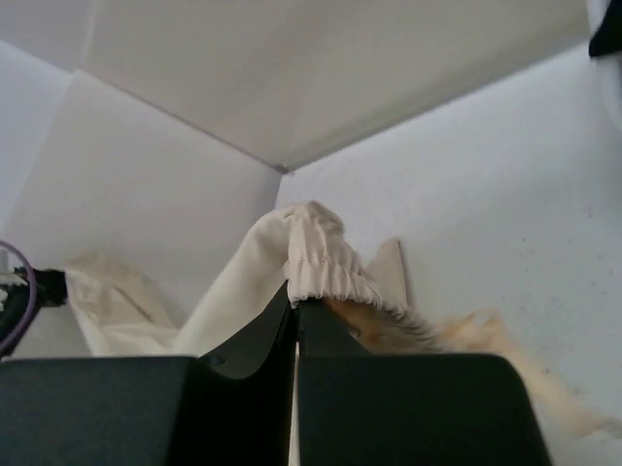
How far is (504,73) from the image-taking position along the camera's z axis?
586mm

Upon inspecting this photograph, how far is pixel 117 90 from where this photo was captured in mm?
911

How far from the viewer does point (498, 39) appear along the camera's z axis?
0.540 m

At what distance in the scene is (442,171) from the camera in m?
0.626

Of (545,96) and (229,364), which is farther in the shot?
(545,96)

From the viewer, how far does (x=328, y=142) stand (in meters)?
0.931

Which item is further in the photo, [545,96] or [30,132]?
[30,132]

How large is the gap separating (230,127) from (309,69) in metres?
0.356

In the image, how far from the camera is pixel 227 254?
1.047 m

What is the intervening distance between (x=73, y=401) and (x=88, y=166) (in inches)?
38.39

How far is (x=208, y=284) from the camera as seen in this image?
1.003 m

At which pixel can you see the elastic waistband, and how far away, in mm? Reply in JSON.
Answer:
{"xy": [325, 267], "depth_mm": 126}

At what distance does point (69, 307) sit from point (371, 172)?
2.277ft

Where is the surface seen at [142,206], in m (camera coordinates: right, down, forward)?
(-0.412, -0.073, 0.922)

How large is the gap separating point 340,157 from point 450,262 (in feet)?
1.377

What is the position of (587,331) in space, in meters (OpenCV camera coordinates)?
(0.288, 0.100, 0.395)

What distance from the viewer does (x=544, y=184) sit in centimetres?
48.4

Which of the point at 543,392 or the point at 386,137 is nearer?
the point at 543,392
